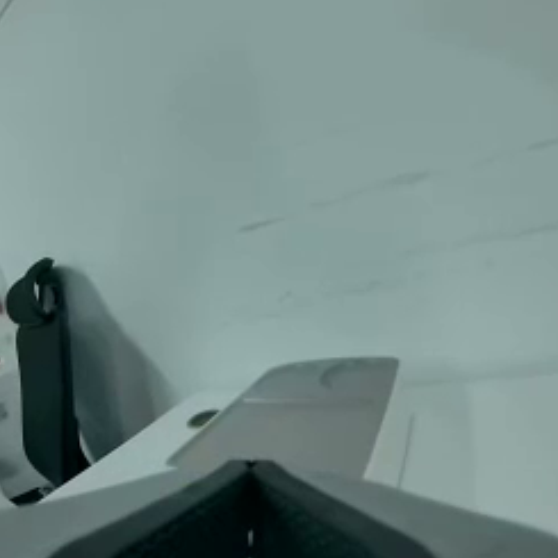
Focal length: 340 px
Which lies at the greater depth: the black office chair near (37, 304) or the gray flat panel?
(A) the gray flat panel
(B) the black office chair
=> B
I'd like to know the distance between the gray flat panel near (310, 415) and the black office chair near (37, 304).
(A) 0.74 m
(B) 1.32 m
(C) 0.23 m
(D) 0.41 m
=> A
